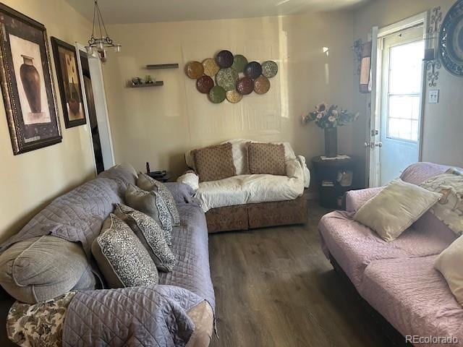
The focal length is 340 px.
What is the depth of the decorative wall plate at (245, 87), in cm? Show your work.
Endpoints: (245, 76), (245, 95)
Actual size ≈ 24.7 cm
Size in the image = 95 − 76 = 19 px
Distance from the camera = focal length × actual size ÷ size in the image = 340 × 24.7 ÷ 19 = 442.0 cm
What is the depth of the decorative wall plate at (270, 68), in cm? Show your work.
Endpoints: (269, 60), (269, 78)
Actual size ≈ 23.6 cm
Size in the image = 78 − 60 = 18 px
Distance from the camera = focal length × actual size ÷ size in the image = 340 × 23.6 ÷ 18 = 445.8 cm
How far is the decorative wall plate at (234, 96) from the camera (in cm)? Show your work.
Endpoints: (226, 96), (242, 96)
Actual size ≈ 21.9 cm
Size in the image = 242 − 226 = 16 px
Distance from the camera = focal length × actual size ÷ size in the image = 340 × 21.9 ÷ 16 = 465.4 cm
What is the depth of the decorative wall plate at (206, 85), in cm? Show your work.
Endpoints: (205, 74), (205, 94)
Actual size ≈ 24.7 cm
Size in the image = 94 − 74 = 20 px
Distance from the camera = focal length × actual size ÷ size in the image = 340 × 24.7 ÷ 20 = 419.9 cm
